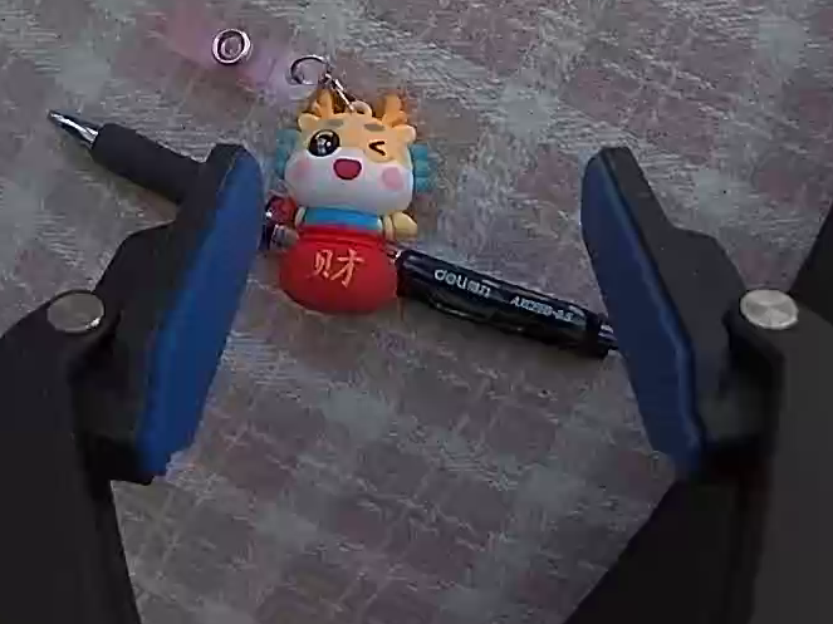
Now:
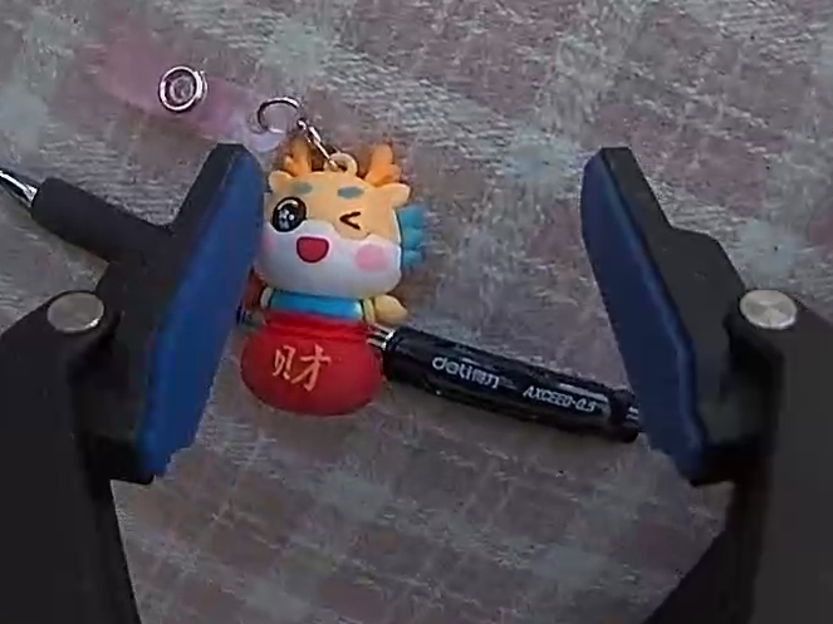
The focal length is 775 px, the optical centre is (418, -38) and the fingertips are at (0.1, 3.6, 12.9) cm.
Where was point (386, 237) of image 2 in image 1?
[403, 164]
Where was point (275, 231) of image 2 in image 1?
[314, 157]
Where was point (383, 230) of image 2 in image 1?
[401, 159]
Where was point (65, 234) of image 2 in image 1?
[122, 170]
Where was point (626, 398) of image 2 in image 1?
[600, 319]
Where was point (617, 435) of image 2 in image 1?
[592, 350]
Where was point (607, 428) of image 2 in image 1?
[583, 342]
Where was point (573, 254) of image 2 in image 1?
[555, 193]
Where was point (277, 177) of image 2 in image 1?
[306, 119]
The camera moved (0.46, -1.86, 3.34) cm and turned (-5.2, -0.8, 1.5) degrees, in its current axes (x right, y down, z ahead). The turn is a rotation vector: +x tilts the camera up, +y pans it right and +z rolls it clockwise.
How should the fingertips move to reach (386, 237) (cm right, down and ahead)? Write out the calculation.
In image 1: (403, 164)
Lens distortion: small
Corrected for the turn = (403, 164) rotated by (5.2, 0.8, -1.5) degrees = (418, 91)
Disparity in y = 91 - 237 = -146 px
Pixels from centre = 91 - (-38) = 129 px
Depth = (focal length * move down - pixels from centre * move ahead) / disparity = (775 * (-1.86) - 129 * 3.34) / (-146) = (-1441.5 - 430.86) / (-146) = -1872.36 / (-146) = 12.8 cm
Right of the camera ≈ -0.6 cm
Down from the camera ≈ 4.8 cm
From the fingertips = (right, down, depth) - fingertips = (-0.6, 4.8, 12.8) - (0.1, 3.6, 12.9) = (-0.7, 1.2, -0.1) cm
Would the fingertips close on that exact spot? maybe
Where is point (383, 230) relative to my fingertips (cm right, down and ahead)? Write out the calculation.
In image 1: (401, 159)
Lens distortion: small
Corrected for the turn = (401, 159) rotated by (5.2, 0.8, -1.5) degrees = (416, 86)
Disparity in y = 86 - 230 = -144 px
Pixels from centre = 86 - (-38) = 124 px
Depth = (focal length * move down - pixels from centre * move ahead) / disparity = (775 * (-1.86) - 124 * 3.34) / (-144) = (-1441.5 - 414.16) / (-144) = -1855.66 / (-144) = 12.9 cm
Right of the camera ≈ -0.6 cm
Down from the camera ≈ 4.6 cm
From the fingertips = (right, down, depth) - fingertips = (-0.6, 4.6, 12.9) - (0.1, 3.6, 12.9) = (-0.7, 1.0, 0.0) cm
Would the fingertips close on that exact spot? yes
